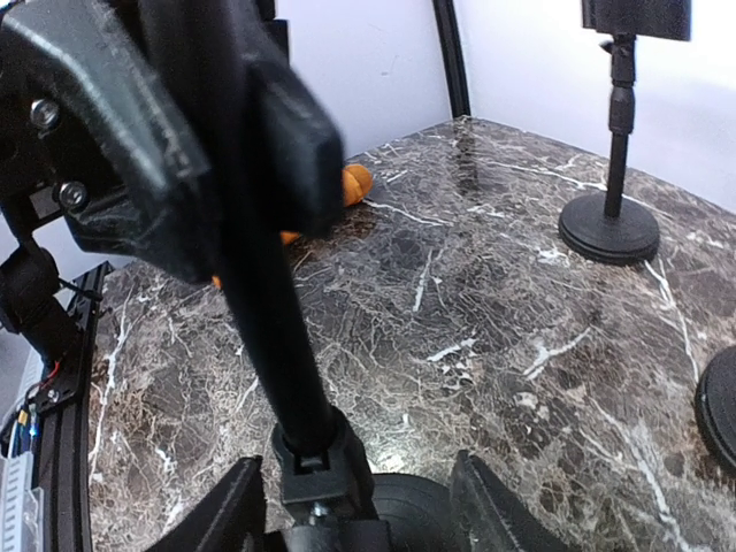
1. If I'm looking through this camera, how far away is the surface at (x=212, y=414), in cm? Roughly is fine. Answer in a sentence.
In camera coordinates, the surface at (x=212, y=414) has a depth of 29 cm.
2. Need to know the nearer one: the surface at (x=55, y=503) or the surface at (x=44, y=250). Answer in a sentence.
Between the surface at (x=55, y=503) and the surface at (x=44, y=250), the one that comes first in depth is the surface at (x=55, y=503).
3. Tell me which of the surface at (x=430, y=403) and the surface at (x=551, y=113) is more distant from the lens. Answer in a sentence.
Between the surface at (x=430, y=403) and the surface at (x=551, y=113), the one lying at greater depth is the surface at (x=551, y=113).
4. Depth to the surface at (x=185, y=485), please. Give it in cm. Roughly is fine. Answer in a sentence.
The surface at (x=185, y=485) has a depth from the camera of 24 cm.
